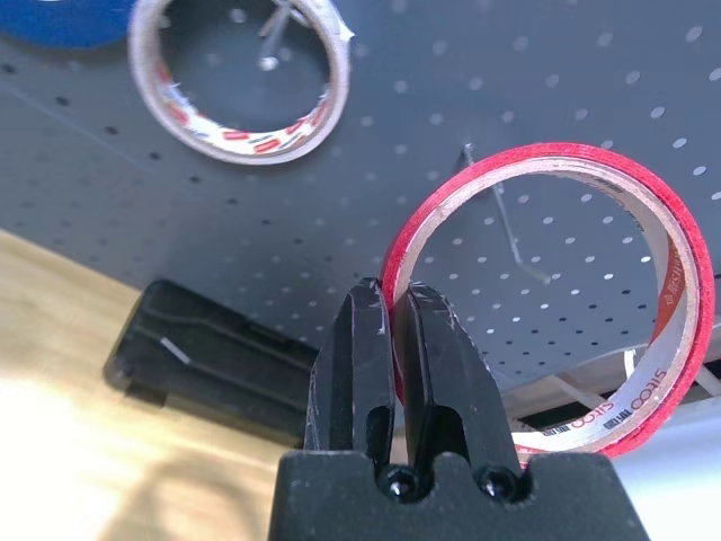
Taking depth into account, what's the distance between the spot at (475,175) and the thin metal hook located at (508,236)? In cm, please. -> 17.3 cm
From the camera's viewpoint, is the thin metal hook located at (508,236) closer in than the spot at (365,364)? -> Nope
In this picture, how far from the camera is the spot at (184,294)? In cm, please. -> 34.5 cm
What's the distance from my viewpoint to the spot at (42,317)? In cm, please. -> 30.6 cm
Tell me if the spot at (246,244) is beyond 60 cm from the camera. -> Nope
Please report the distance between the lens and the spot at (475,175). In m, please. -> 0.117 m
